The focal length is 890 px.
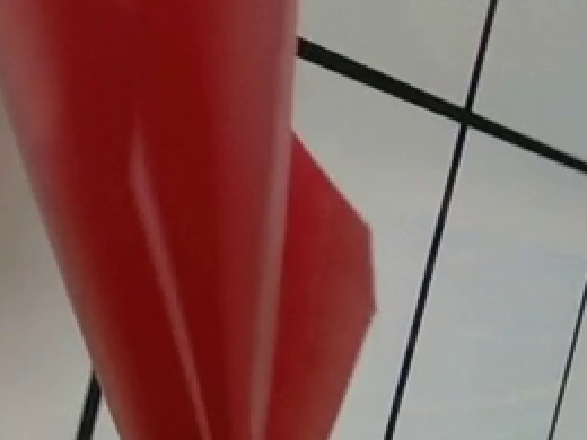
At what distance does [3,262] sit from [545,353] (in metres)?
0.20

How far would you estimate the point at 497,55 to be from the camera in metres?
0.24

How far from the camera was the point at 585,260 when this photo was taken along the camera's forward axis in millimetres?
307

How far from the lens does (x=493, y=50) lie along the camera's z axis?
0.24m

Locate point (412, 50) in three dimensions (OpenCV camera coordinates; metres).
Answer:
(0.027, -0.039, 0.209)

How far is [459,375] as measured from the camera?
0.26m

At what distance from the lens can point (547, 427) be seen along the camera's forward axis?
310 mm

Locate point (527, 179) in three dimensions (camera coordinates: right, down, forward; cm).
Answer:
(6.6, -1.2, 26.5)

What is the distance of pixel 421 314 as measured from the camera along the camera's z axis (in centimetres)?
23.6

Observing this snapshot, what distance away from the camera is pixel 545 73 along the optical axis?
260 mm

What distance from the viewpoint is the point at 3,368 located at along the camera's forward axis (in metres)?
0.14

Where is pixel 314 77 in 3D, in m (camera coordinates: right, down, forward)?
(0.004, -0.030, 0.186)

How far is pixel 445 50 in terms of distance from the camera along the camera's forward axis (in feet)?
0.72
